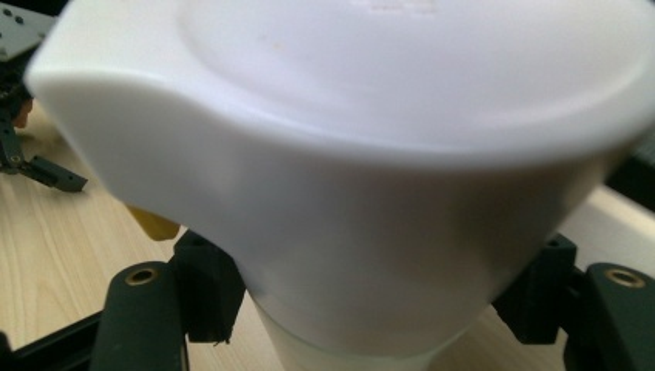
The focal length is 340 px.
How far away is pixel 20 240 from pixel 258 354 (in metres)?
0.210

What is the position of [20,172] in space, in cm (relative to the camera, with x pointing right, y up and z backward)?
(-23.0, 1.1, -25.1)

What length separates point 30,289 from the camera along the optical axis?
233 millimetres

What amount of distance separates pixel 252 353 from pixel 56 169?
21.0 centimetres

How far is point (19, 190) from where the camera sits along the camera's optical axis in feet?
0.928

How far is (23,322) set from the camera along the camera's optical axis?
0.220m

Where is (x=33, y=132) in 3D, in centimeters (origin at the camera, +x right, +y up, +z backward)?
(-29.0, 5.4, -32.9)

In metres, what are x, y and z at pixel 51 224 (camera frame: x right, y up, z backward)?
(-0.218, -0.031, -0.264)

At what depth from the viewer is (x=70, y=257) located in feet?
0.812

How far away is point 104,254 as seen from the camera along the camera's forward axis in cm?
24.9

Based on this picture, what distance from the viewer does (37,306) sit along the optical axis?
0.740ft

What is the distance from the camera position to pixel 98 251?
251 mm

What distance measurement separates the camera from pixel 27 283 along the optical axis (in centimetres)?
23.6

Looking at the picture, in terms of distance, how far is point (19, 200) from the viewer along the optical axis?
0.910ft
